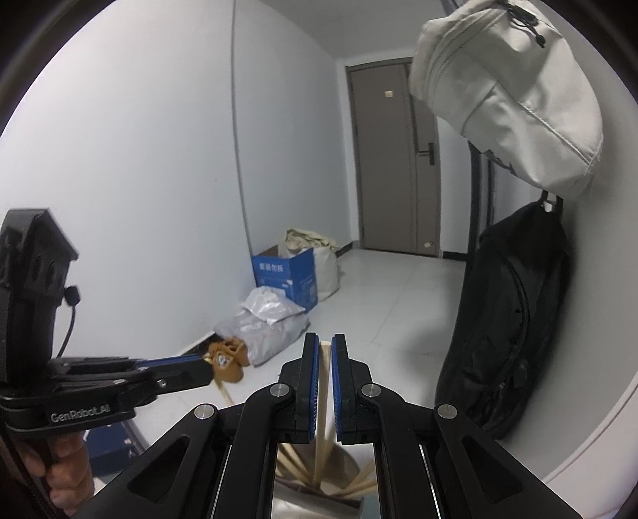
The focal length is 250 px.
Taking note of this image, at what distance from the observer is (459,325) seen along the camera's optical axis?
42.8cm

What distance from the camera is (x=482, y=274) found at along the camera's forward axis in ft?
1.070

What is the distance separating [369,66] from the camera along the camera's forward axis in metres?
1.729

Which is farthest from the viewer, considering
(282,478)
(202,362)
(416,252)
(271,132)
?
(416,252)

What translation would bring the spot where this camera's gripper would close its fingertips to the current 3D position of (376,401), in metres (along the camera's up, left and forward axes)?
(-0.007, -0.016, -0.054)

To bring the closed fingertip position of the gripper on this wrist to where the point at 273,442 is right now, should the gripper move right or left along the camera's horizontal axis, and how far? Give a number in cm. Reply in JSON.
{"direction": "left", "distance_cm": 1.8}

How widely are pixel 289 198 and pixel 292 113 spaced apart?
0.644 m

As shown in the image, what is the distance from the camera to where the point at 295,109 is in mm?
1477

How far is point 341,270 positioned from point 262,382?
1.288 m

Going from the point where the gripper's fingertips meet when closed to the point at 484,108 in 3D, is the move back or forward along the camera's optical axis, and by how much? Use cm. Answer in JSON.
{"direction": "forward", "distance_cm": 2.1}

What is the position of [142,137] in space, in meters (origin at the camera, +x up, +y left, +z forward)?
(0.576, 0.772, 0.682)

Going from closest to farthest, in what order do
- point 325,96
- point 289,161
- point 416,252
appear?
point 289,161 < point 325,96 < point 416,252

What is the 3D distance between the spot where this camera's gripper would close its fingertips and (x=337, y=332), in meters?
1.166

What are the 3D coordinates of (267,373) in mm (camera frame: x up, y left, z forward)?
(-434, 261, 1001)

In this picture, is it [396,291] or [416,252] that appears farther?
[416,252]

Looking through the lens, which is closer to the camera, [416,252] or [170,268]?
[170,268]

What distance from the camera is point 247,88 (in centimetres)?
107.7

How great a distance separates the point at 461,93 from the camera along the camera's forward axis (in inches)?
6.09

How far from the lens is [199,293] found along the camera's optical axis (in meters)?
1.094

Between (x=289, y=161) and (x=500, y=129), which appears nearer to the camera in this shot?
(x=500, y=129)

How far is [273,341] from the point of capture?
109.0cm

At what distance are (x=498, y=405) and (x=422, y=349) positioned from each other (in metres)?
0.850

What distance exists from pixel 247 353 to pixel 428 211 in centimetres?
195.0

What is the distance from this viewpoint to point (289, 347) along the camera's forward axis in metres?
1.171

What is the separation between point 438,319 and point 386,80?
2.165 metres

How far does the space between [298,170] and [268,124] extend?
1.415ft

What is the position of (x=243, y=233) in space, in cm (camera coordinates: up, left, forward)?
(23.7, 46.5, 130.5)
